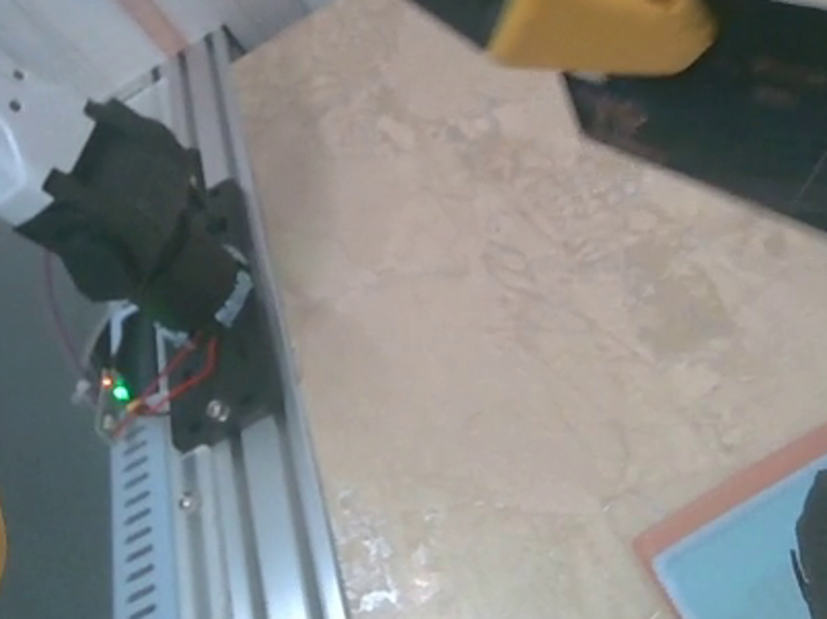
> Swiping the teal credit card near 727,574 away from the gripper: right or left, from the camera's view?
Right.
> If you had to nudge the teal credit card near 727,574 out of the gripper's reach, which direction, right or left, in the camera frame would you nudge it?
Right.
